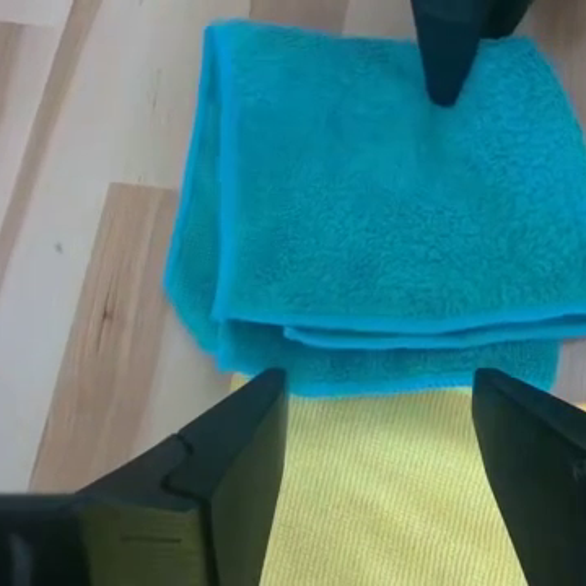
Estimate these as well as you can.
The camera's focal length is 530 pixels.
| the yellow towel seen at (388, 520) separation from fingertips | 11.0 cm |
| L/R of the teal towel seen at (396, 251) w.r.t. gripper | right |
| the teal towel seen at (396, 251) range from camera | 18.5 cm |
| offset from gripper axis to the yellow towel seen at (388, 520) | right by 1.0 cm / down by 9.2 cm |
